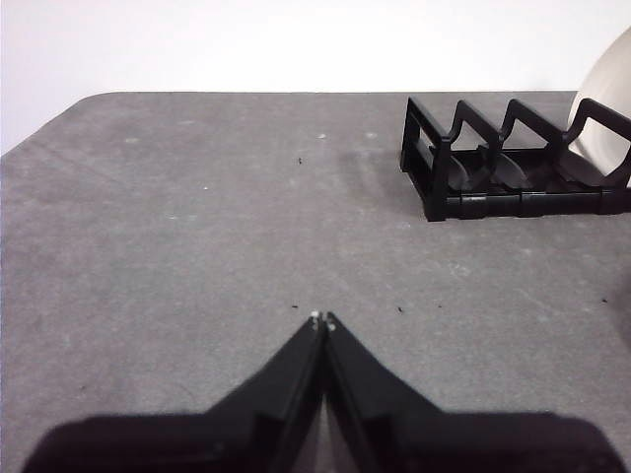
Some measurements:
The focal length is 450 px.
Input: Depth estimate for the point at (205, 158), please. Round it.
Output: 52 cm
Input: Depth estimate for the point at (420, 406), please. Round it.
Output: 8 cm
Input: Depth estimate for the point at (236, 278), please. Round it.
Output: 34 cm
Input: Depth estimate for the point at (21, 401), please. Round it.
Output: 25 cm
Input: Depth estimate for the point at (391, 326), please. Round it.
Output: 30 cm
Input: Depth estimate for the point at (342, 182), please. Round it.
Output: 47 cm
